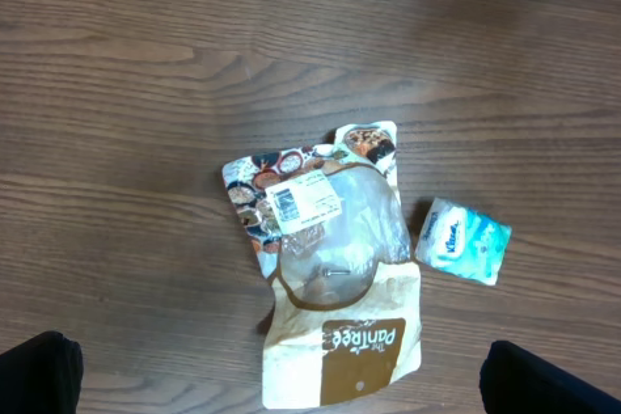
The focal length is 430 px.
The white label near <304, 199> measures 47 mm across.
Straight-line distance, the white label near <304, 199> to the small teal packet near <464, 240>: 132 mm.
